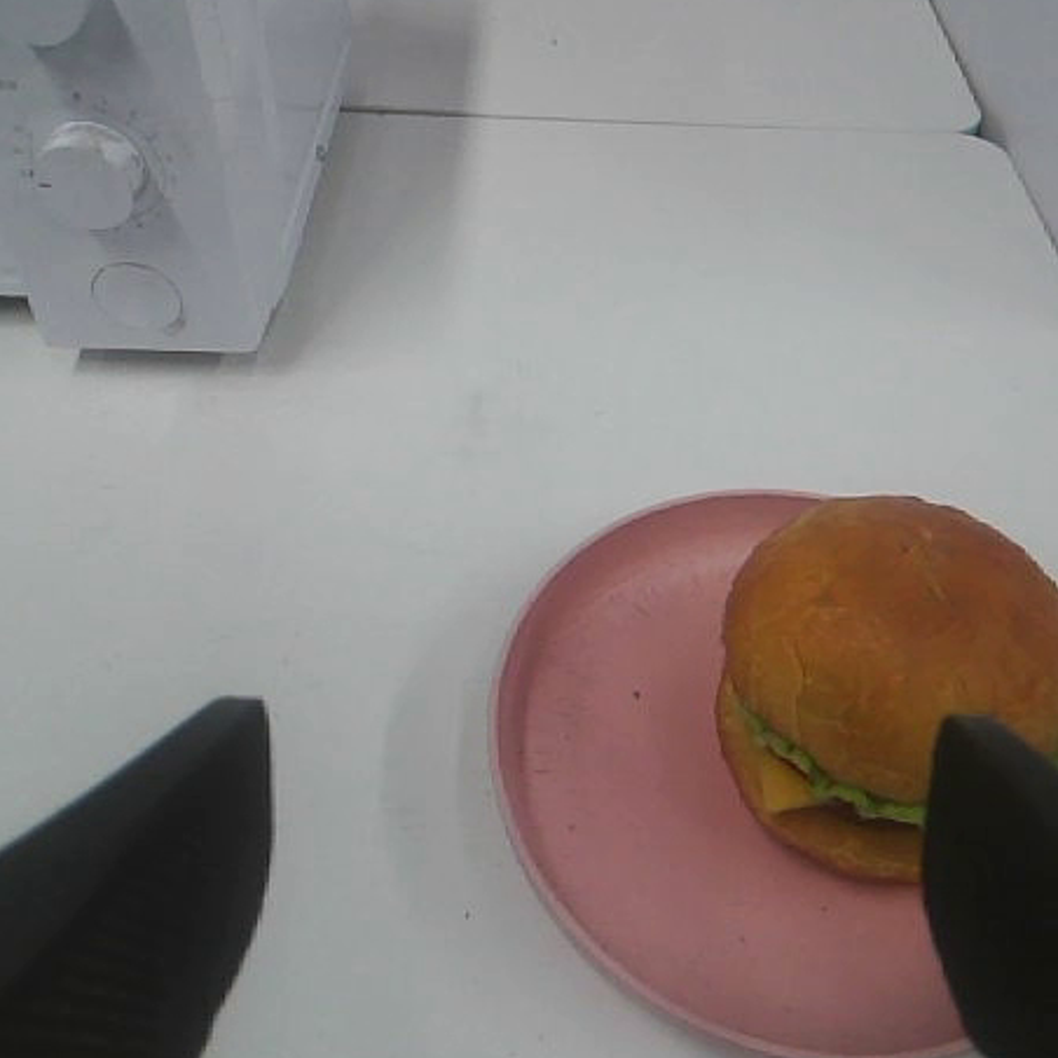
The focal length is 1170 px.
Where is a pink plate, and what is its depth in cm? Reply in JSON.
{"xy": [614, 771], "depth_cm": 38.6}
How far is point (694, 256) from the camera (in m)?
0.606
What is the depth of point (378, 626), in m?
0.434
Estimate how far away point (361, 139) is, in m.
0.672
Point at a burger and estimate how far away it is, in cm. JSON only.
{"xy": [900, 675], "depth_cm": 29.8}
